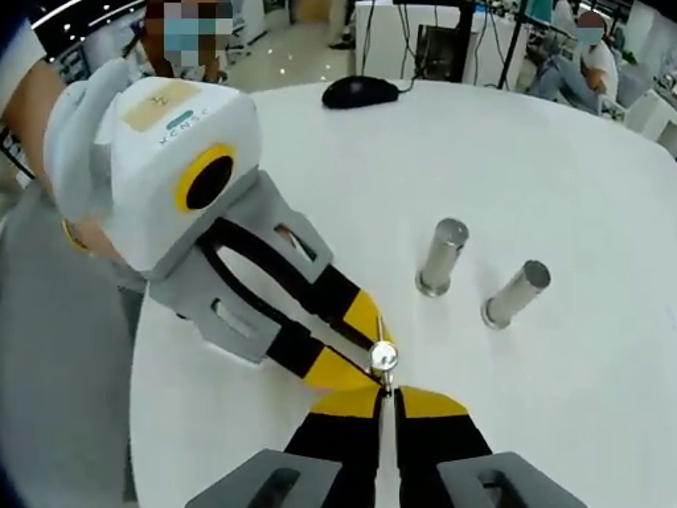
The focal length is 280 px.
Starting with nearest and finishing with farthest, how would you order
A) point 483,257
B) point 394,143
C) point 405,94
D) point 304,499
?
point 304,499 → point 483,257 → point 394,143 → point 405,94

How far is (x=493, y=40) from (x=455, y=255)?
2010 millimetres

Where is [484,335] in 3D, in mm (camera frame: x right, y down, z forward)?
(104, 59, 176)

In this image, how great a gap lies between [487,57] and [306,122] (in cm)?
184.9

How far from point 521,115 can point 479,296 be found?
0.355 m

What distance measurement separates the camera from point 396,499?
0.403ft

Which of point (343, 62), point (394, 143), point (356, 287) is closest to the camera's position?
point (356, 287)

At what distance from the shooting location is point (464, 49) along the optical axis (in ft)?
1.821

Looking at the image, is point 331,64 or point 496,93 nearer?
point 496,93

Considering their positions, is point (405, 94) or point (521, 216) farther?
point (405, 94)

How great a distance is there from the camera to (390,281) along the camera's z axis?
208 millimetres

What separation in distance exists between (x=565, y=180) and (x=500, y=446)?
31.6cm

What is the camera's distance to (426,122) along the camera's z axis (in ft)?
1.072

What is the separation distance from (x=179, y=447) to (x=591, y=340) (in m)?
0.346

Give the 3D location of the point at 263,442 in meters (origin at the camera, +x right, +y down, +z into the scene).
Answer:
(-0.055, 0.123, 0.151)

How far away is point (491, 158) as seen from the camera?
28.1 cm

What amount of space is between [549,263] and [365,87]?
1.049 ft

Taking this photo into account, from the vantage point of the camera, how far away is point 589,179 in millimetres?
260

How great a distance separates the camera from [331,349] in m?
0.132

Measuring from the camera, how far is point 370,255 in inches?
8.73

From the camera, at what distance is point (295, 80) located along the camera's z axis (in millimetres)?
2177

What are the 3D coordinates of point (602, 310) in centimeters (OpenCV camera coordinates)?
(23.9, 5.1, 16.7)

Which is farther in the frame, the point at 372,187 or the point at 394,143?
the point at 394,143
